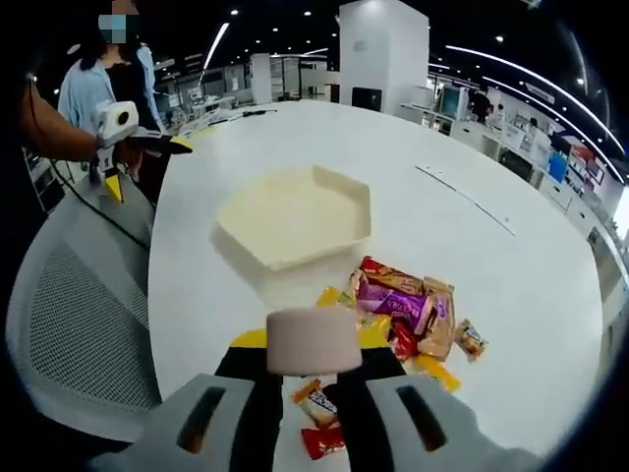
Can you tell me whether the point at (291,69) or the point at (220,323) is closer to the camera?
the point at (220,323)
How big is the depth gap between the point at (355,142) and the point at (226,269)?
about 13.4 in
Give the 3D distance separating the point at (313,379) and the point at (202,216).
about 11.3 in
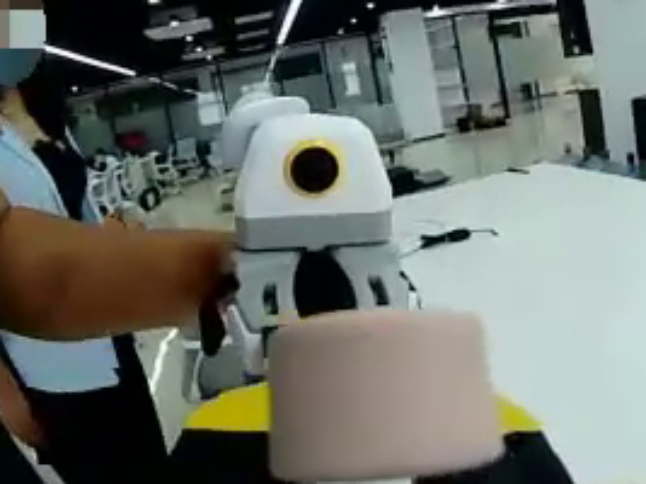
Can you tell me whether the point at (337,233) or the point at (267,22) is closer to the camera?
the point at (337,233)
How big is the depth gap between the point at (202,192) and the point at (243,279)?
about 252.3 in
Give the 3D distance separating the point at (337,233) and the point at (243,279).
about 2.1 in
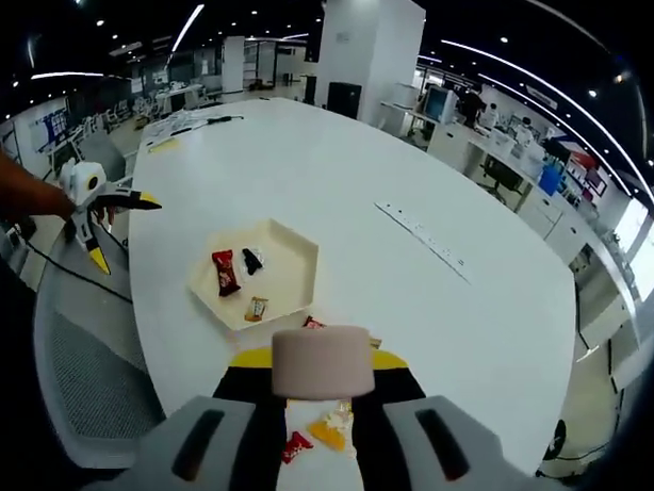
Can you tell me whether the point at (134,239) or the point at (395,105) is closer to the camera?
the point at (134,239)
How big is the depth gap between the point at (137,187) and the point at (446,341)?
about 7.9 in
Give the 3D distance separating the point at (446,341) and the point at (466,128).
about 112.7 in
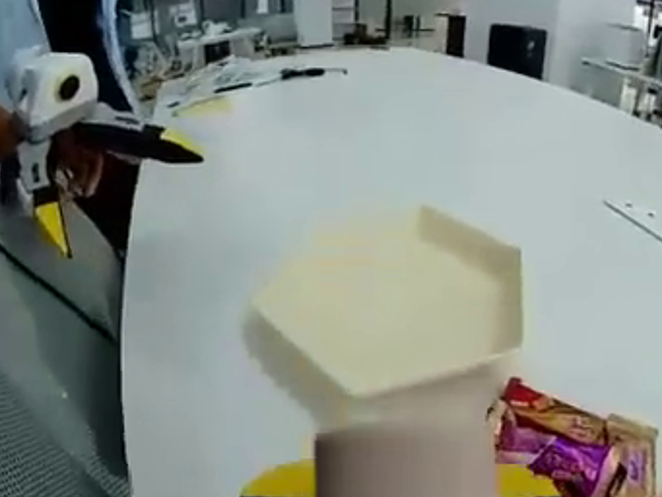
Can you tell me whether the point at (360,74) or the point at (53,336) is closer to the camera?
the point at (53,336)
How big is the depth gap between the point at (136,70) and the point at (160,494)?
about 221.1 in
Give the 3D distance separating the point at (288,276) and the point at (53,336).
about 8.3 in
